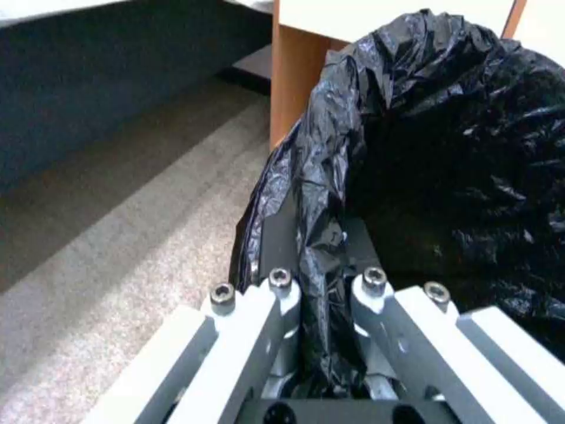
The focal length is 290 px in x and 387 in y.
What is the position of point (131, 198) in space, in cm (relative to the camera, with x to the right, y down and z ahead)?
(-34.5, -2.2, 66.0)

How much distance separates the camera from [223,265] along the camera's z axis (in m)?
0.554

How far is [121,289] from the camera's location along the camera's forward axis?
1.669ft

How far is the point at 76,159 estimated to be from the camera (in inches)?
29.21

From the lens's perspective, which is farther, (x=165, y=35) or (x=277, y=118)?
(x=277, y=118)

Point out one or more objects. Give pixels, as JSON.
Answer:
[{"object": "crinkled black bag", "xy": [447, 147]}]

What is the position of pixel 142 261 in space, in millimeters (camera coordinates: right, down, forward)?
(-266, 73, 548)

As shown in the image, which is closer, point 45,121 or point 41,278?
point 45,121

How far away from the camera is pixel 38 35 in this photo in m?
0.333

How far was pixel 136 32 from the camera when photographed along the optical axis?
1.437ft

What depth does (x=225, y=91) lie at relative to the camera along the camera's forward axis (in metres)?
1.057

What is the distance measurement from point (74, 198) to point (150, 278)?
0.286 m

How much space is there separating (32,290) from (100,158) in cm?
33.3

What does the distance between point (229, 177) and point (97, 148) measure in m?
0.380

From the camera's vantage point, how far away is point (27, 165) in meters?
0.362

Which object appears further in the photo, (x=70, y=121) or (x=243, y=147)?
(x=243, y=147)

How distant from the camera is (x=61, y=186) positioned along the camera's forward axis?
672 millimetres

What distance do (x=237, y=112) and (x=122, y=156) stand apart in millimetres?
364
